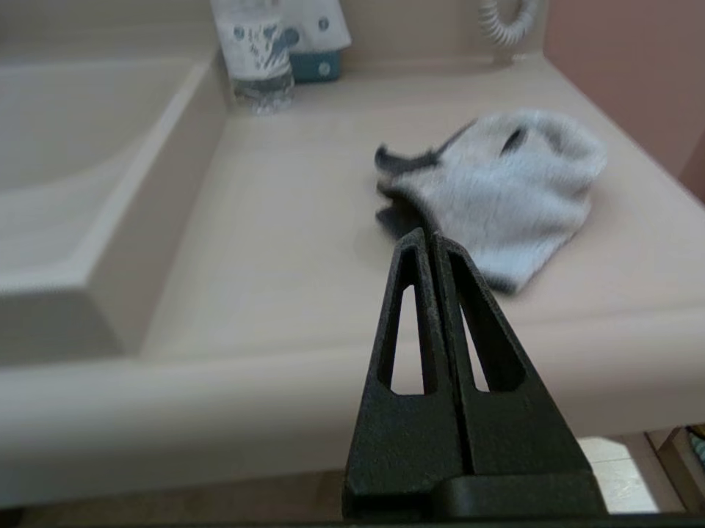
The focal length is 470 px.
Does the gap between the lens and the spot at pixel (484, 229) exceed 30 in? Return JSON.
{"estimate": false}
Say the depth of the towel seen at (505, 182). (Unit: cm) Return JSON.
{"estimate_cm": 27.5}
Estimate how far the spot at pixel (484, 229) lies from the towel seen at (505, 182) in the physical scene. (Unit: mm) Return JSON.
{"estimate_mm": 31}
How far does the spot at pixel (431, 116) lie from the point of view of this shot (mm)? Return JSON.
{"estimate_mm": 465}
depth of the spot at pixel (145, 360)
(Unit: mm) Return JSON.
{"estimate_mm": 263}
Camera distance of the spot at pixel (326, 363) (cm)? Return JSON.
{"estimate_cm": 24.6}
